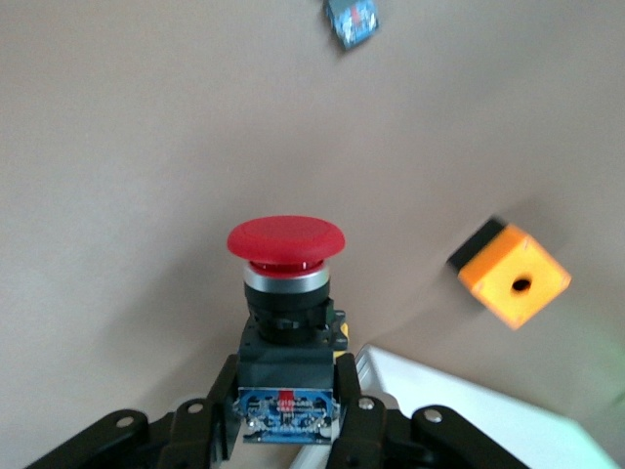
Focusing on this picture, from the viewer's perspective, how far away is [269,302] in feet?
0.43

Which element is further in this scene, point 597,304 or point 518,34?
point 597,304

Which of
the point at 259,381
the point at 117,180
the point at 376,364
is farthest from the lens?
the point at 376,364

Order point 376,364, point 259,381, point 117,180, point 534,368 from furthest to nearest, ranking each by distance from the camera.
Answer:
1. point 534,368
2. point 376,364
3. point 117,180
4. point 259,381

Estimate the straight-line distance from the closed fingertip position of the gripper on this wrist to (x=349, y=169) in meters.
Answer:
0.26

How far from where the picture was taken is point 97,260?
1.303 feet

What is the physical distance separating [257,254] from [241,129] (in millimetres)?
257

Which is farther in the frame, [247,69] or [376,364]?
[376,364]

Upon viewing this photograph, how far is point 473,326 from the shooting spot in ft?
1.55

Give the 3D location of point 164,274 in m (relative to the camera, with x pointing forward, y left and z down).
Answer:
(0.410, 0.164, 0.041)

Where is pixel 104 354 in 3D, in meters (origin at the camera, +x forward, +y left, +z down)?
(0.442, 0.249, 0.139)

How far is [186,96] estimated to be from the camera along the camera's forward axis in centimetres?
34.1

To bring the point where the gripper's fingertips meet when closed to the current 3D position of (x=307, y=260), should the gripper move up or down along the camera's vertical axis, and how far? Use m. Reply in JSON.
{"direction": "up", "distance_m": 0.052}

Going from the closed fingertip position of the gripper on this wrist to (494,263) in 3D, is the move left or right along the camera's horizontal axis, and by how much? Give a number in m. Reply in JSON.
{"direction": "right", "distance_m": 0.187}

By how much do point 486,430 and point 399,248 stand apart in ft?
0.74

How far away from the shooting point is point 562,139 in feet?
1.26

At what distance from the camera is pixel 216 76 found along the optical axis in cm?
33.7

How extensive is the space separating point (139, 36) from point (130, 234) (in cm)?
18.8

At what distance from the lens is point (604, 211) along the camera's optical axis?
423 mm

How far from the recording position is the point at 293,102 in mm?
351

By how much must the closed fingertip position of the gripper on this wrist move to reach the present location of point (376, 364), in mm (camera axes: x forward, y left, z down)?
(270, -81, 88)

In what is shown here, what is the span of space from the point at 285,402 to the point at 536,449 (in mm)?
449

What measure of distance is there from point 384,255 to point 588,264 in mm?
253

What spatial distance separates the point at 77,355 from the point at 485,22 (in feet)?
1.82

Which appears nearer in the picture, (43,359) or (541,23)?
(541,23)

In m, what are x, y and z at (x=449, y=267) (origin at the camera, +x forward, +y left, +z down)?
(0.435, -0.155, 0.036)

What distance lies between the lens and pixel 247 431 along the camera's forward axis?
13.9 cm
